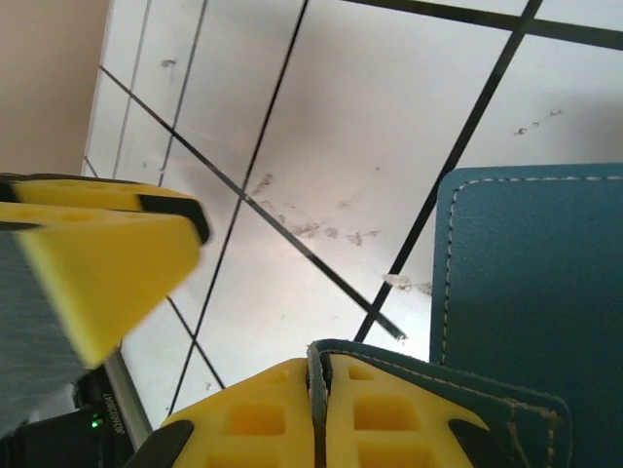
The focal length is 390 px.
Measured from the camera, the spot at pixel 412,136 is 5.1in away.
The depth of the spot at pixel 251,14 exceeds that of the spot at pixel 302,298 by 1.3in.
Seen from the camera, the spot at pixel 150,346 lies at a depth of 11.3in.
